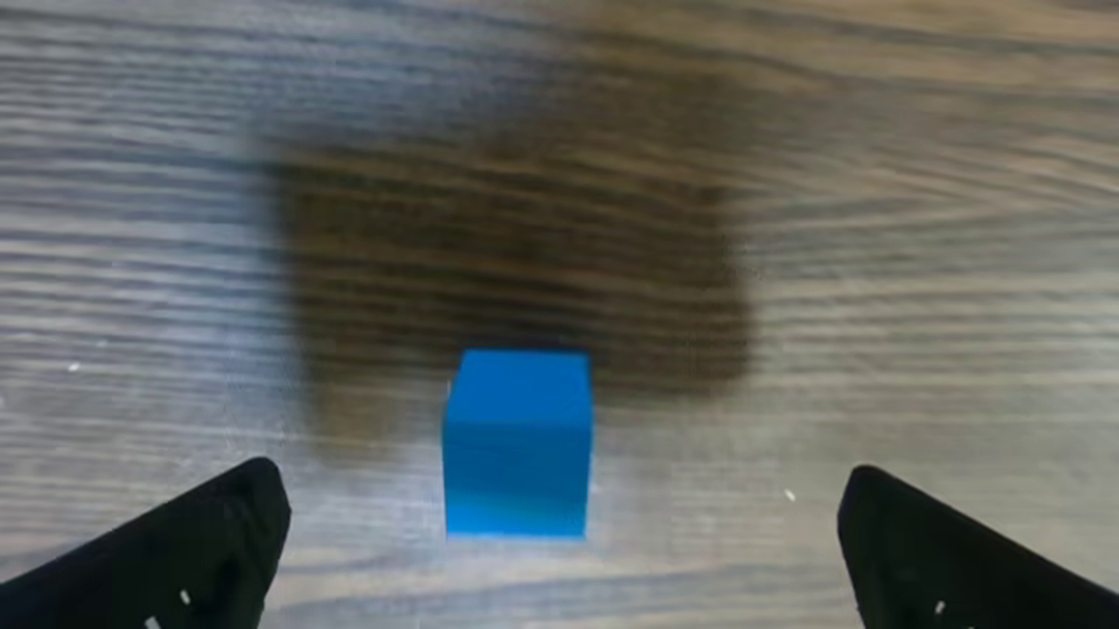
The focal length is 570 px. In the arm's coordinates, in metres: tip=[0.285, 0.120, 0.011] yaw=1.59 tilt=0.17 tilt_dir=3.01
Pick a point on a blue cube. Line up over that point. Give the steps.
Blue cube: at (518, 442)
Where the gripper would land: (558, 492)
Gap right in the picture ≈ -0.007 m
Gap up in the picture ≈ 0.010 m
Picture right, in the arm's axes = (cos(yaw), sin(yaw)) = (cos(1.59), sin(1.59)) = (-0.019, 1.000)
Picture up, in the arm's axes = (-sin(yaw), cos(yaw)) = (-1.000, -0.019)
Move = gap right × picture right + gap up × picture up = -0.007 × (-0.019, 1.000) + 0.010 × (-1.000, -0.019) = (-0.010, -0.007) m
Target = tip + move = (0.285, 0.120) + (-0.010, -0.007) = (0.275, 0.113) m
Length of the move = √((-0.010)² + (-0.007)²) = 0.012 m
Lined up to begin with (within 0.02 m)? 0.012 < 0.02, so yes
